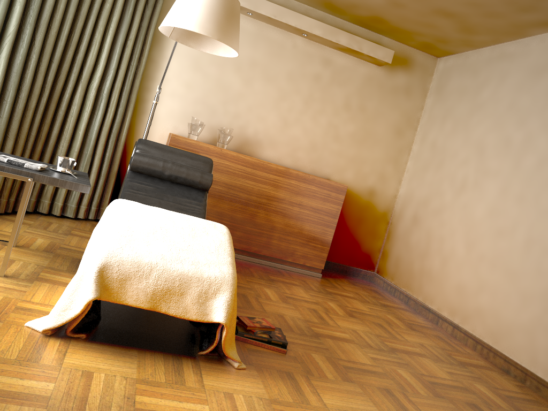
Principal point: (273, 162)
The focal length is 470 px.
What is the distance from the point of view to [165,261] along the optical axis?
77.7 inches

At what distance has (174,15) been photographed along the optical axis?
242 cm

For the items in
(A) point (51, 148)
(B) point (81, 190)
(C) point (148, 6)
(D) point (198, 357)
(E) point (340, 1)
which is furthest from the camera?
(E) point (340, 1)

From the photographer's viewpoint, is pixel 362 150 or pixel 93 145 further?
pixel 362 150

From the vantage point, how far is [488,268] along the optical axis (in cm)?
356

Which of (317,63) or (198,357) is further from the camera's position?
(317,63)

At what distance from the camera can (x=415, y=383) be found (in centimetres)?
247

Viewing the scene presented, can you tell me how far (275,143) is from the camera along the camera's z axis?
15.2 feet

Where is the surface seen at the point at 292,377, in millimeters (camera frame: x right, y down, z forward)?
(85, 958, 2111)

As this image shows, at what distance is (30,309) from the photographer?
2.02 metres

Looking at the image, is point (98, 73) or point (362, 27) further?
point (362, 27)

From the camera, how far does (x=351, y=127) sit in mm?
4835

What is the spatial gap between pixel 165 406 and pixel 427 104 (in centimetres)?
419

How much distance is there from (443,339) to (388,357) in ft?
3.23

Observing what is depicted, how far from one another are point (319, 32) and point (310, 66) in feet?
1.20

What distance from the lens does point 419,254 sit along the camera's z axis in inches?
173

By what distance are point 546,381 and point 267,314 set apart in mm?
1746

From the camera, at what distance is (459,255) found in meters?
3.89

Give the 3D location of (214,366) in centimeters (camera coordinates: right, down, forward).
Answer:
(-25, 86, 199)

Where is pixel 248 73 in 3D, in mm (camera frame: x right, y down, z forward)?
(-243, -855, 4522)

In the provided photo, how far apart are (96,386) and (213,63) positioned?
10.8ft

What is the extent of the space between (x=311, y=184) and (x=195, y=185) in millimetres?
1348

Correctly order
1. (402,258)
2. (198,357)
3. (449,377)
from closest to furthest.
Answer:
(198,357) → (449,377) → (402,258)
